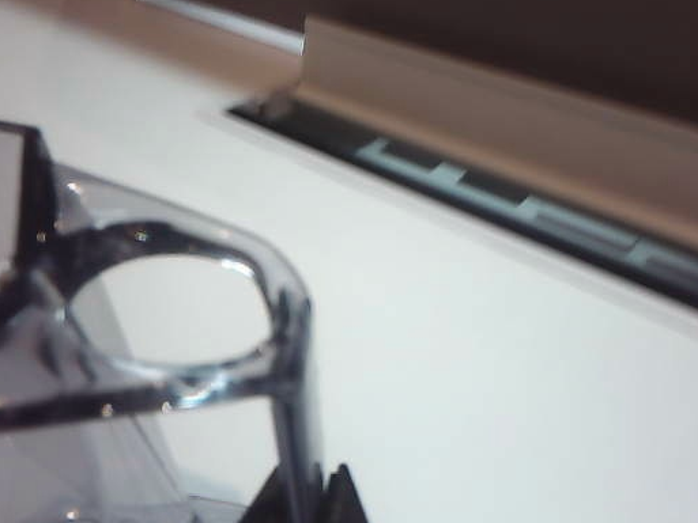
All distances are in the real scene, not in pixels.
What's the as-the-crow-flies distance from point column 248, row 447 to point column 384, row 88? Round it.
About 32 centimetres.
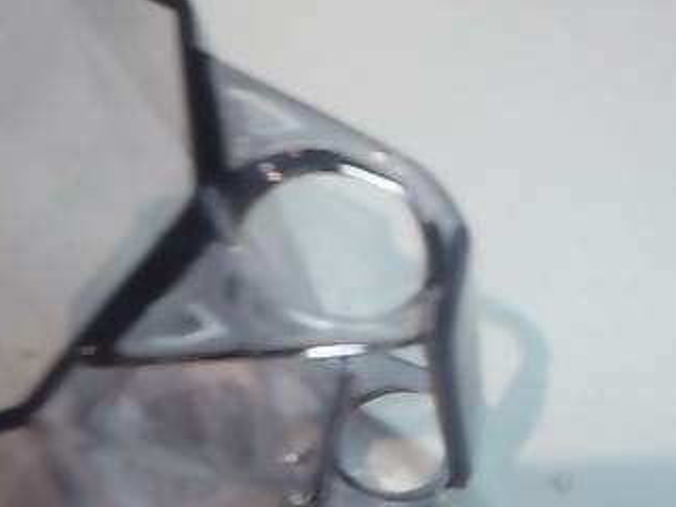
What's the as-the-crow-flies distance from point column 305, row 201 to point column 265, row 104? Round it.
About 3 centimetres.
